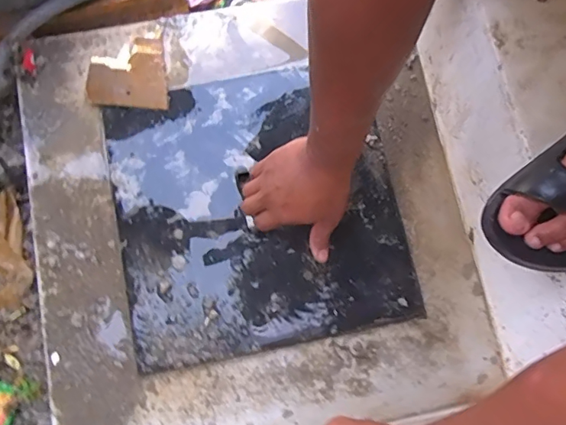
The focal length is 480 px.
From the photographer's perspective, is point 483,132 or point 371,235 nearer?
point 483,132

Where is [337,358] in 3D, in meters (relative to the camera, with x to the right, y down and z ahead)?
(0.063, 0.167, 0.554)

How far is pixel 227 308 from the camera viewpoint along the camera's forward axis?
21.89 inches

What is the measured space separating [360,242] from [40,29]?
497 millimetres

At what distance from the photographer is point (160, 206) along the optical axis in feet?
1.901

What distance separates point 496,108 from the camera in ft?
1.555

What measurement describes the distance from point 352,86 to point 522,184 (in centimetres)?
16.7

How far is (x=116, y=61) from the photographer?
0.616 meters

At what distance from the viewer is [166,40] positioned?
0.629 meters

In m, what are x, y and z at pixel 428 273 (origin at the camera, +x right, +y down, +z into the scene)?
(0.173, 0.073, 0.580)

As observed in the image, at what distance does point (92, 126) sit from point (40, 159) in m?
0.075

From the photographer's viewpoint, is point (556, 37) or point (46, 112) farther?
point (46, 112)

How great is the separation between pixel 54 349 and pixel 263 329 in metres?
0.243

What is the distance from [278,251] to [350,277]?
0.301 ft

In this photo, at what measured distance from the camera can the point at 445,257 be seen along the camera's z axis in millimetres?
587

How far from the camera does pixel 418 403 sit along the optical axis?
1.801 ft

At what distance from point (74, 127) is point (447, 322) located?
518 millimetres

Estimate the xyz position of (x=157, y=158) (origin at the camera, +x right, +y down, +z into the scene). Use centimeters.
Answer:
(-15.6, -6.7, 59.1)

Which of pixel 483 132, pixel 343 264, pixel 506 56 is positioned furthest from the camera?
pixel 343 264

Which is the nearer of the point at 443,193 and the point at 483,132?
the point at 483,132

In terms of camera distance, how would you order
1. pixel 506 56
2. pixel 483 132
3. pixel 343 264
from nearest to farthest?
pixel 506 56 < pixel 483 132 < pixel 343 264

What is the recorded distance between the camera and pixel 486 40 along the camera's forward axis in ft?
1.533

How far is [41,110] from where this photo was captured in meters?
0.602
